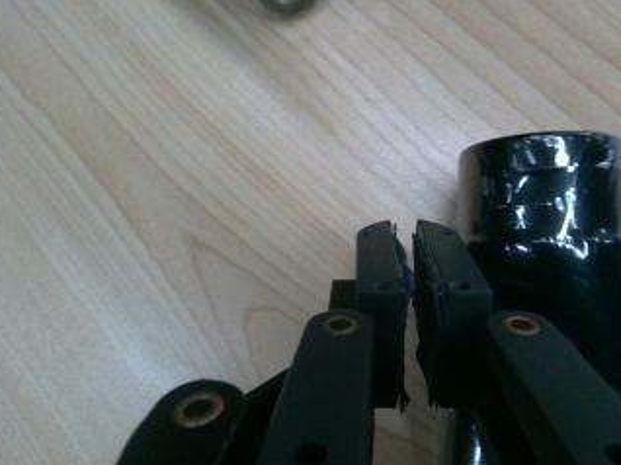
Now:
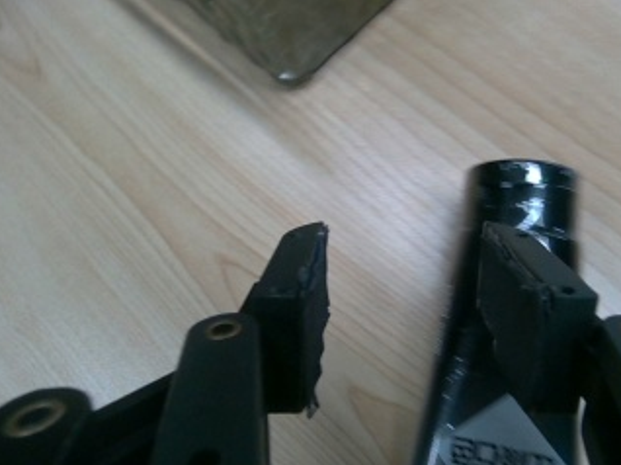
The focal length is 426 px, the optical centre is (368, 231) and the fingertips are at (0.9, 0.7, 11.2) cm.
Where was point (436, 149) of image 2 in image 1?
[473, 106]
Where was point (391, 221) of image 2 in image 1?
[410, 201]
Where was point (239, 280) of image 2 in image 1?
[212, 267]
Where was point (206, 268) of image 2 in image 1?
[172, 251]
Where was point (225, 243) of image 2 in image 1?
[197, 220]
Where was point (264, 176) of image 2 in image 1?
[248, 135]
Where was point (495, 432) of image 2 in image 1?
out of view
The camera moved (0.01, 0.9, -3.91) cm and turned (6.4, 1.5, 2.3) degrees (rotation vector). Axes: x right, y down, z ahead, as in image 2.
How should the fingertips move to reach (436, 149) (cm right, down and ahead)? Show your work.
In image 1: (473, 106)
Lens distortion: small
Corrected for the turn = (473, 106) rotated by (-6.4, -1.5, -2.3) degrees = (455, 153)
Disparity in x = 455 - 436 = 19 px
Pixels from centre = 455 - 368 = 87 px
Depth = (focal length * move right - pixels from centre * move ahead) / disparity = (426 * 0.01 - 87 * (-3.91)) / 19 = (4.26 - (-340.17)) / 19 = 344.43 / 19 = 18.1 cm
Right of the camera = (x - centre x) * depth / focal length = (436 - 368) * 18.1 / 426 = 2.9 cm
Down from the camera = (y - centre y) * depth / focal length = (149 - 231) * 18.1 / 426 = -3.5 cm
Offset = (right, down, depth) - fingertips = (2.9, -3.5, 18.1) - (0.9, 0.7, 11.2) = (2.0, -4.2, 6.9) cm
Between the fingers? no
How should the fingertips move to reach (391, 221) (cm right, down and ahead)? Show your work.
In image 1: (410, 201)
Lens distortion: small
Corrected for the turn = (410, 201) rotated by (-6.4, -1.5, -2.3) degrees = (398, 247)
Disparity in y = 247 - 221 = 26 px
Pixels from centre = 247 - 231 = 16 px
Depth = (focal length * move down - pixels from centre * move ahead) / disparity = (426 * 0.9 - 16 * (-3.91)) / 26 = (383.4 - (-62.56)) / 26 = 445.96 / 26 = 17.2 cm
Right of the camera = (x - centre x) * depth / focal length = (391 - 368) * 17.2 / 426 = 0.9 cm
Down from the camera = (y - centre y) * depth / focal length = (221 - 231) * 17.2 / 426 = -0.4 cm
Offset = (right, down, depth) - fingertips = (0.9, -0.4, 17.2) - (0.9, 0.7, 11.2) = (0.0, -1.1, 6.0) cm
Between the fingers? no
